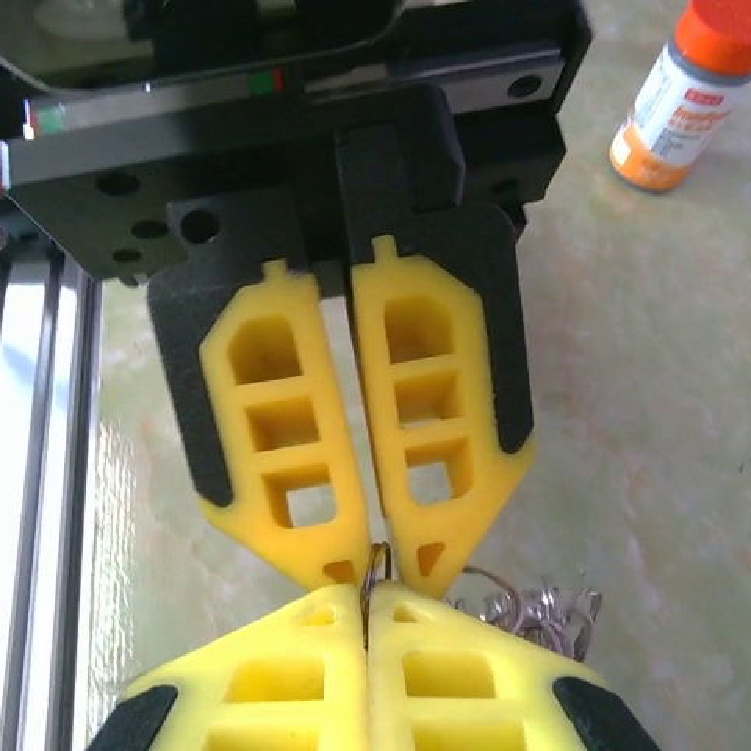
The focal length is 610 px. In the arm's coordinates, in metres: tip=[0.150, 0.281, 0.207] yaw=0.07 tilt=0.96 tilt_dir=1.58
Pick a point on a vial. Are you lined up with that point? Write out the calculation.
Vial: pixel (722, 43)
Spot straight below the gripper: (329, 689)
Offset right in the image ≈ 0.200 m
Offset up in the image ≈ 0.291 m
Image right, in the arm's axes = (cos(yaw), sin(yaw)) = (cos(0.07), sin(0.07)) = (0.998, 0.070)
Image up, in the arm's axes = (-sin(yaw), cos(yaw)) = (-0.070, 0.998)
Move = offset right * image right + offset up * image up = 0.200 * (0.998, 0.070) + 0.291 * (-0.070, 0.998) = (0.179, 0.304) m
New position = tip + move = (0.150, 0.281) + (0.179, 0.304) = (0.329, 0.585) m
Distance to move = sqrt(0.179^2 + 0.304^2) = 0.353 m
Lined up (within 0.02 m)? 0.353 >= 0.02, so no
